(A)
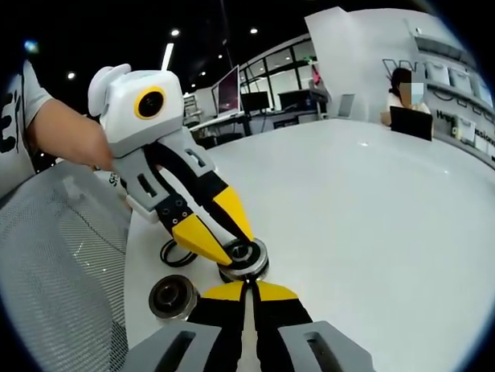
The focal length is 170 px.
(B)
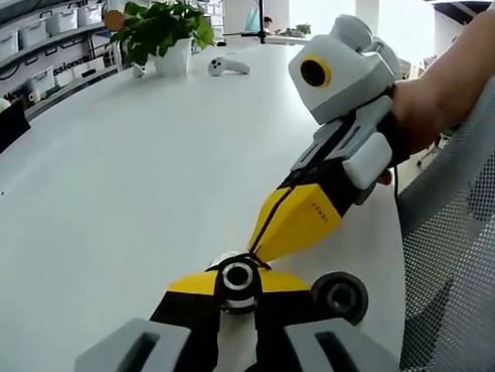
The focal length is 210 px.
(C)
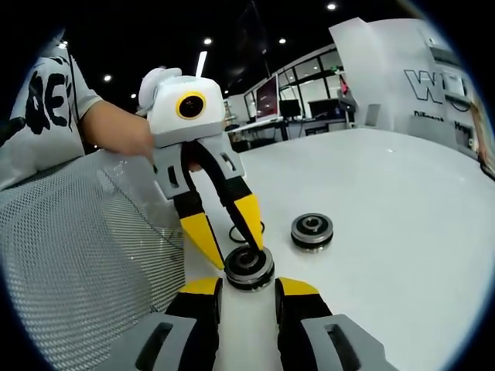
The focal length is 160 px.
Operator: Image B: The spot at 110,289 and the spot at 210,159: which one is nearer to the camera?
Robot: The spot at 110,289
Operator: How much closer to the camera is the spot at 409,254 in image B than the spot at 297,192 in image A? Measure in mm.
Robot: 75 millimeters
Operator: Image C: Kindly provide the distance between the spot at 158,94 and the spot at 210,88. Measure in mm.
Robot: 47 millimeters
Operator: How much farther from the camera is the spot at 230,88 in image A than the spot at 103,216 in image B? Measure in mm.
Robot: 567 millimeters
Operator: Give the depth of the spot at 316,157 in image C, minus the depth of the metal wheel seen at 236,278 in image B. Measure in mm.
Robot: 277 millimeters
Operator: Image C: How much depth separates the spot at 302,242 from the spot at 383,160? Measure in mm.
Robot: 163 millimeters
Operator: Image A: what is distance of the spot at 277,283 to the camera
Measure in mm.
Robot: 116 millimeters
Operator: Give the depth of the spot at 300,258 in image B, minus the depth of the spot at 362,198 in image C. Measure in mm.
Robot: -40 millimeters
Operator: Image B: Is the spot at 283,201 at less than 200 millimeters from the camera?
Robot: Yes
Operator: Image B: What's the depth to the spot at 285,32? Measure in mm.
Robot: 3217 millimeters
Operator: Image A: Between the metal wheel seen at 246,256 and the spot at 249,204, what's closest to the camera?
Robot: The metal wheel seen at 246,256
